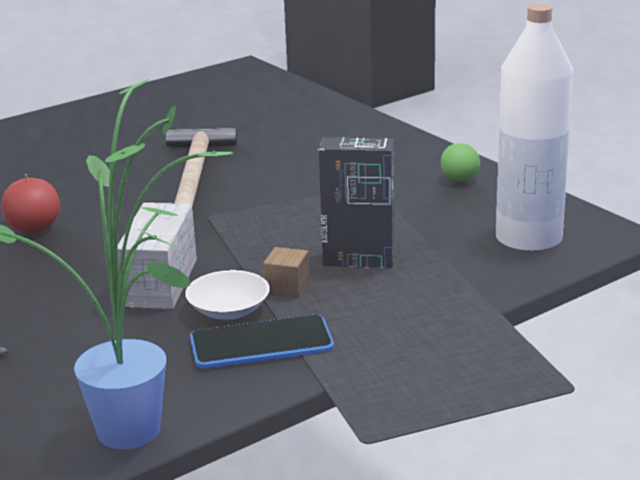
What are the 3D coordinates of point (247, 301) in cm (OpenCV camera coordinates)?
(-8.8, 7.5, 151.1)

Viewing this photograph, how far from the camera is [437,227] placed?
66.24 inches

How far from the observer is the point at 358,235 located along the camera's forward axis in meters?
1.562

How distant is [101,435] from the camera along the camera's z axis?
125.8 centimetres

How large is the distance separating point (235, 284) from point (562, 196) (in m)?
0.437

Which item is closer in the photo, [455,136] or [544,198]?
[544,198]

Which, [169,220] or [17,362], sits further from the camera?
[169,220]

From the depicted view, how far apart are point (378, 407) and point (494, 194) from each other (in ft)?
1.828

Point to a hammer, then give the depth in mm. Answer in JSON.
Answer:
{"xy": [197, 145], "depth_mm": 1904}

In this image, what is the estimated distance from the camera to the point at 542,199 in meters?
1.582

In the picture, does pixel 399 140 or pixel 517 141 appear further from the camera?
pixel 399 140

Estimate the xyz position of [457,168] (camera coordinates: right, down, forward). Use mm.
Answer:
(197, -102, 1779)

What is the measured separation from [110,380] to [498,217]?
0.625 meters

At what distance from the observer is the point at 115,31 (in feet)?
16.079

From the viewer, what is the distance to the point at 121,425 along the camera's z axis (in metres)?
1.237

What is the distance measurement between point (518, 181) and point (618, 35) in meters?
3.262

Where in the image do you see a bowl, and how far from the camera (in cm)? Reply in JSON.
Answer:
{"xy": [227, 294], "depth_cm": 152.5}

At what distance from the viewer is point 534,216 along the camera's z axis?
159.2 cm

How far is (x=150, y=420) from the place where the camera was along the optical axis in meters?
1.251
